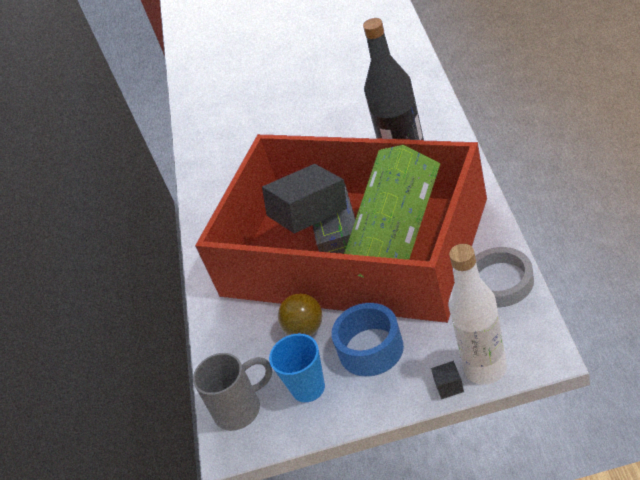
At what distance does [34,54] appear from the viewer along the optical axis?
6.982 ft

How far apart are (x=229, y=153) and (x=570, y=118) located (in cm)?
159.7

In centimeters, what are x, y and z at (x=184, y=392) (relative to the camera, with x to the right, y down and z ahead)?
(-36.4, 41.0, 258.2)

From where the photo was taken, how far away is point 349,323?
1.396 meters

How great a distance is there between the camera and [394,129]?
1.532 m

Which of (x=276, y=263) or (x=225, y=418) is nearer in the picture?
(x=225, y=418)

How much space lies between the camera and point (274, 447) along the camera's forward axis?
1.315 m

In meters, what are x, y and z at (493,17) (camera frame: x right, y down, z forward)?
(0.641, -0.822, 3.548)

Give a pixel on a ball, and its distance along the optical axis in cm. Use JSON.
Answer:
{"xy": [300, 315], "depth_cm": 139.4}

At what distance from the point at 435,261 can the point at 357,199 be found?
33.3 centimetres

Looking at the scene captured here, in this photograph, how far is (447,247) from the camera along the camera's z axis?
53.60 inches

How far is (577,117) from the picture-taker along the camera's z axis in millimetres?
3049

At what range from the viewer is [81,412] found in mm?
1749

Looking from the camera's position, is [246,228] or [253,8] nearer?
[246,228]

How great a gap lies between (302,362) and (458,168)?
402mm

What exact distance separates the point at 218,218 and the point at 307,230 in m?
0.169

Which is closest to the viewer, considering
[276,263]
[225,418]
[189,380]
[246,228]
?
[225,418]

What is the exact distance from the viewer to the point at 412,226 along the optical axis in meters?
1.416
